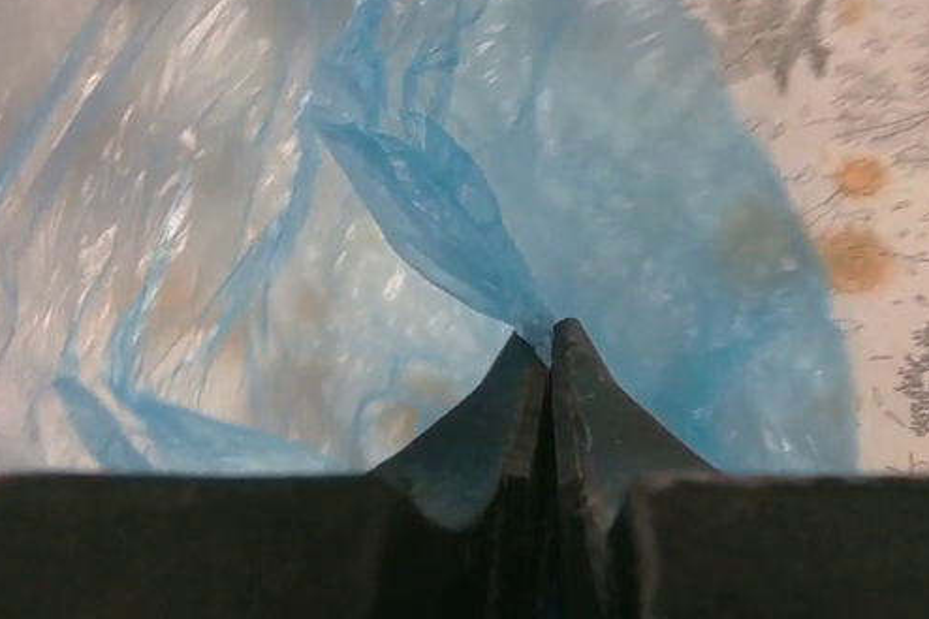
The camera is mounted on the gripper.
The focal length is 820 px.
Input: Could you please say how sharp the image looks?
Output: The image looks rather soft and slightly blurry, with little fine detail.
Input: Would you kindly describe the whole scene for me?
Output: A dark gripper reaches in from the bottom edge, with its pointed tips closed on a fold of thin, crinkled blue plastic that looks like a bag. The plastic covers most of the view and lies over a pale surface with dark sketch-like markings and orange spots, which shows on the right.
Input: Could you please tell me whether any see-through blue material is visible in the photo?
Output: Yes, there is see-through blue plastic in the photo.
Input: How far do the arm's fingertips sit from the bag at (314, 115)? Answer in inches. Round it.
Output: Roughly 11 inches.
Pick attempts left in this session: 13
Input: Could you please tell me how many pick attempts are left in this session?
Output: There are 13 pick attempts left in this session.
